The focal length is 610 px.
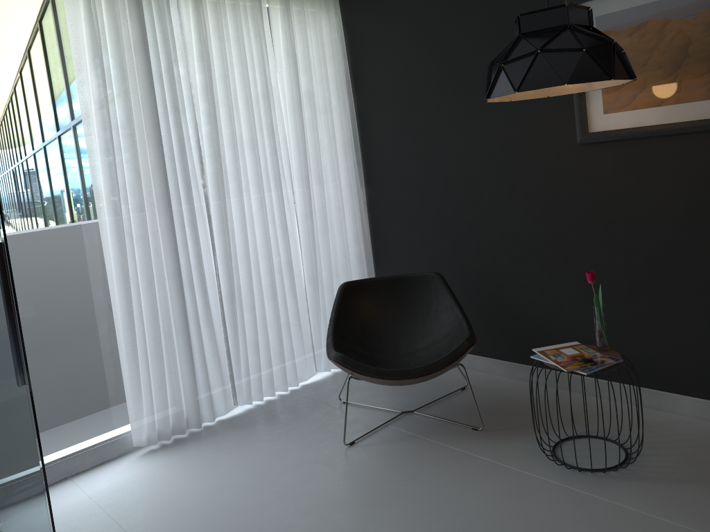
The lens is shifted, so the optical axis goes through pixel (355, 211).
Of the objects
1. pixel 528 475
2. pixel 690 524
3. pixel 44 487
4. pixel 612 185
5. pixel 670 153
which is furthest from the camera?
pixel 612 185

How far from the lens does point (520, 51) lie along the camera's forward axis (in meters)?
2.37

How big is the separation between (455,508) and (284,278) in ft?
6.08

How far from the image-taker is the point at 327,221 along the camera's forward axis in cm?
403

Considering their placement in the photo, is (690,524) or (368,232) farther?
(368,232)

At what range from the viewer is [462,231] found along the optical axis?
3.73 metres

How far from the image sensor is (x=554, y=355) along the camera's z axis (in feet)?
8.70

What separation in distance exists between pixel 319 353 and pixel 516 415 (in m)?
1.38

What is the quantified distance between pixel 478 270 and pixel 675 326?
113 cm

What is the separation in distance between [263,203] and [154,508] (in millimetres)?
1722

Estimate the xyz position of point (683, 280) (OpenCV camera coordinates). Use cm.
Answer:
(151, 32, 282)

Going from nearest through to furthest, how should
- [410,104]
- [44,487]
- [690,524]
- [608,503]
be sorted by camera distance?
[44,487]
[690,524]
[608,503]
[410,104]

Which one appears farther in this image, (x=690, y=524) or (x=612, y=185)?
(x=612, y=185)

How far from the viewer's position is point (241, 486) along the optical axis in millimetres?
2740

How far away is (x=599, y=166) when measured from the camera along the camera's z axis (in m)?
3.04

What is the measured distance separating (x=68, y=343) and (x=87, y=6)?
1691 millimetres

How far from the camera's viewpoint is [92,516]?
264 cm

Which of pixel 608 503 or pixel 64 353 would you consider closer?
pixel 608 503

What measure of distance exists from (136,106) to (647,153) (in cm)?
255

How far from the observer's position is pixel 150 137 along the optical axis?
10.8ft

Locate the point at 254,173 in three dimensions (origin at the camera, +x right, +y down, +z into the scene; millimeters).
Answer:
(-609, -229, 3695)

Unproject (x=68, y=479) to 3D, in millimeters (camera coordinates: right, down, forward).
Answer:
(-1410, 1317, 3011)

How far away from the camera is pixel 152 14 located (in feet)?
10.7
